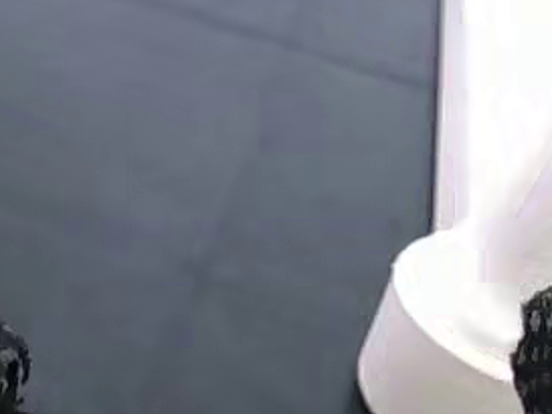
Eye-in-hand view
closer to camera (pixel (219,388) vs pixel (221,275))	Pixel (219,388)
straight-line distance pixel (219,388) to pixel (324,388)	3.0 cm
proximity winner pixel (548,366) vs pixel (170,130)	Pixel (548,366)
pixel (366,217)-pixel (116,39) closer to camera	Pixel (366,217)
